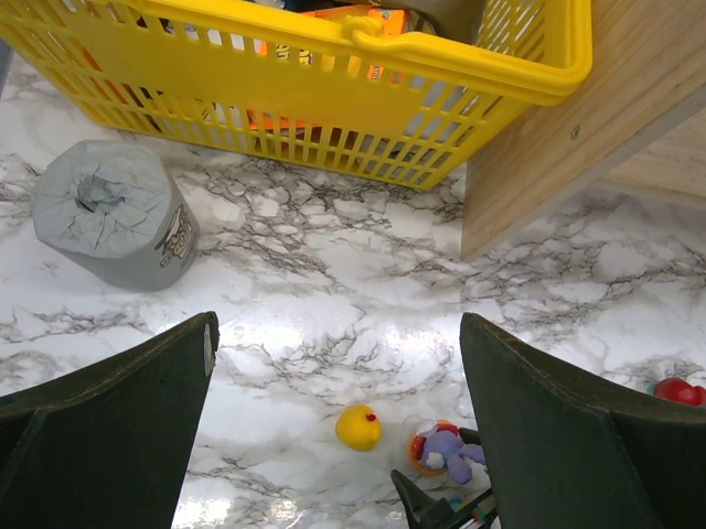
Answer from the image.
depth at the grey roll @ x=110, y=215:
13.1 inches
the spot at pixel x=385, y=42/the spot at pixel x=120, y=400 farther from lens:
The spot at pixel x=385, y=42
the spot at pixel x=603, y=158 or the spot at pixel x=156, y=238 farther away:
The spot at pixel x=156, y=238
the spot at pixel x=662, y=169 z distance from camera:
11.6 inches
